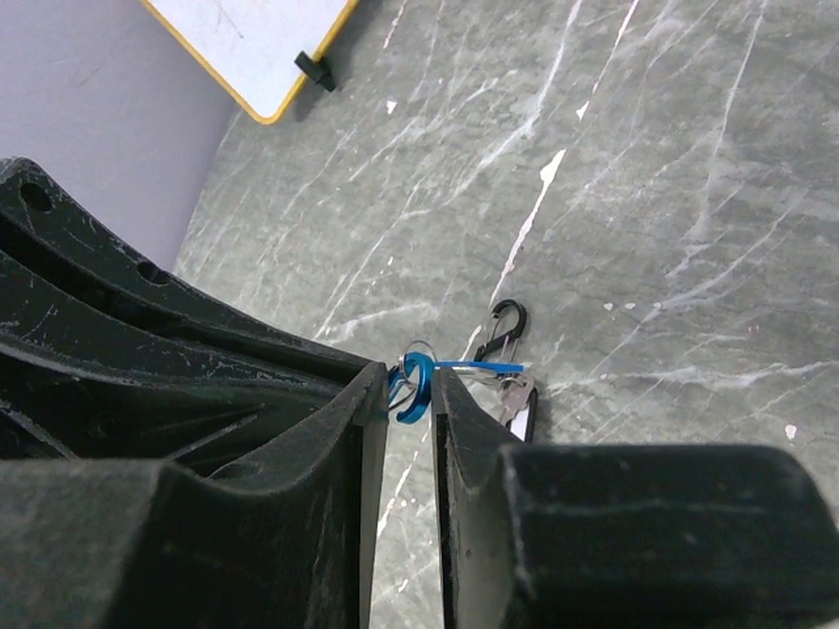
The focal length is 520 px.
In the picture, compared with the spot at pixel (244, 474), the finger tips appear higher.
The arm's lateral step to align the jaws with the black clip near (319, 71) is 9.7 cm to the left.
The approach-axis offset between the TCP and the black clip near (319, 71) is 37.8 cm.
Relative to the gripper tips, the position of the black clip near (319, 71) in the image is higher.
